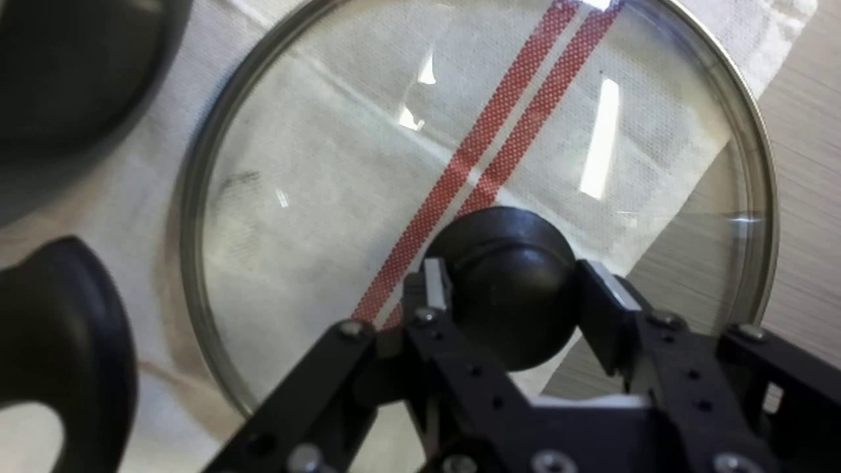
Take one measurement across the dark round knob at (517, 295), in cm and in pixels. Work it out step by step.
Actual size ≈ 5.6 cm
Edge pixels: (484, 209), (543, 363)
Size in the image = sqrt((543 - 484)^2 + (363 - 209)^2) = 165 px
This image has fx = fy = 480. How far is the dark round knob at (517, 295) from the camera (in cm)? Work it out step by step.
Depth = focal length * actual size / size in the image = 480 * 5.6 / 165 = 16.3 cm
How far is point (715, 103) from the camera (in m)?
0.198
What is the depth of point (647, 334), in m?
0.119
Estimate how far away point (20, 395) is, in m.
0.098
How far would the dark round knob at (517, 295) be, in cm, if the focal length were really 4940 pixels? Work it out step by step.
Depth = focal length * actual size / size in the image = 4940 * 5.6 / 165 = 167.7 cm
